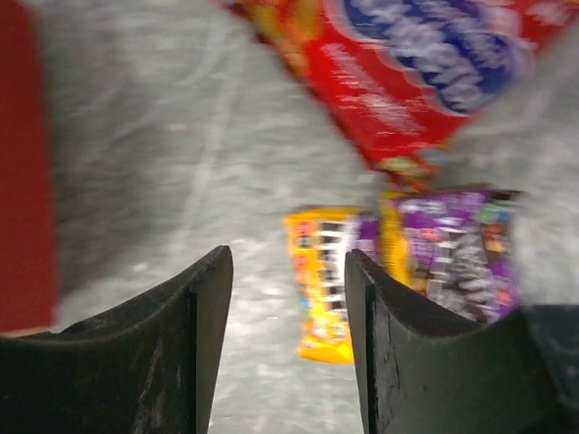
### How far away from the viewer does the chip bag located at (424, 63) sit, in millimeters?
206 mm from the camera.

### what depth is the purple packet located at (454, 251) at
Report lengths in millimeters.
Roughly 255 mm.

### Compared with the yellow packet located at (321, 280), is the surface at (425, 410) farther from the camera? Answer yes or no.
no

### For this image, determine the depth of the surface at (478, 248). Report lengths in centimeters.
26.6 cm, roughly.

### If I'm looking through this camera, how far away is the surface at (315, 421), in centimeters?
The camera is 34.8 cm from the surface at (315, 421).

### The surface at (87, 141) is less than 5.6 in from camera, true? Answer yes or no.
no

